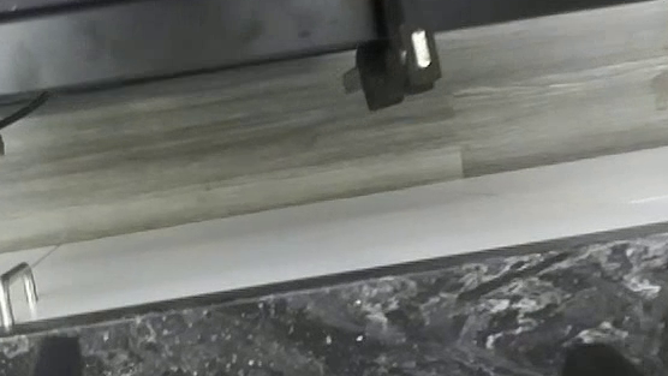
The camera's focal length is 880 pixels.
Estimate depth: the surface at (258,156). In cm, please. 129.0
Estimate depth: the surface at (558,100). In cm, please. 137.7
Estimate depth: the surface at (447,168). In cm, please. 134.7
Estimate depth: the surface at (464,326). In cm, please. 45.2
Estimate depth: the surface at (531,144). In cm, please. 137.2
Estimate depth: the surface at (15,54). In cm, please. 47.2
